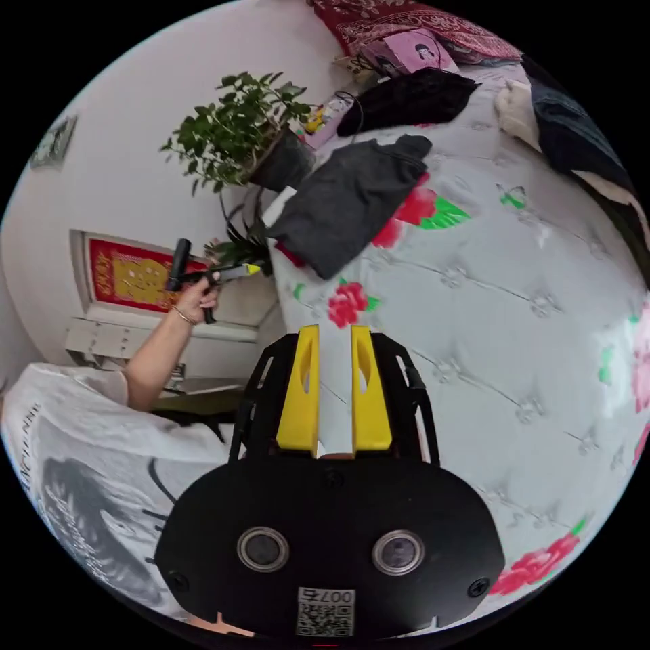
- Looking at this photo, what's the depth of pixel [418, 170], in millimeters?
- 141 mm.
- Tell me if pixel [376, 206] is farther away than pixel [285, 274]. Yes or no?
- No.
- What's the depth of pixel [388, 191] in this frame, in millimeters?
- 160 mm.
